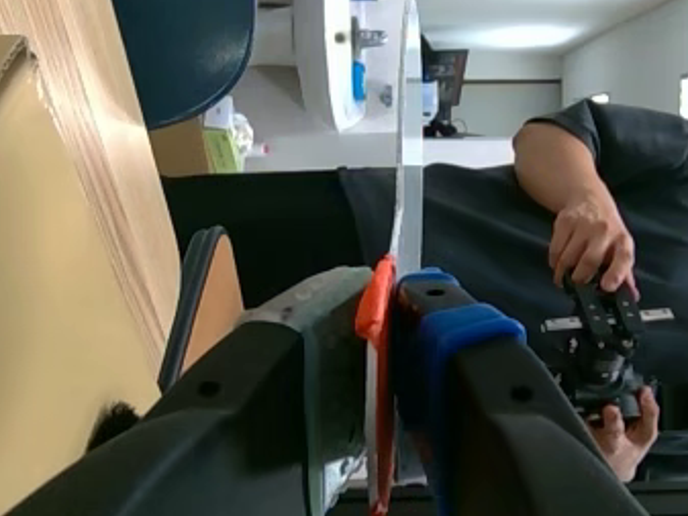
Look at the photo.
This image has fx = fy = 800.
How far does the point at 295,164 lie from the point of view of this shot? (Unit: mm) It's about 2438 mm away.
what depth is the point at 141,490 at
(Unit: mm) Its depth is about 72 mm.
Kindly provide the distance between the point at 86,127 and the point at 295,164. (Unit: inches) It comes to 78.2 in.
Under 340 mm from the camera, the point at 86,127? no
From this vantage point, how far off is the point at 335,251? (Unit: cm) Close to 102.2 cm.
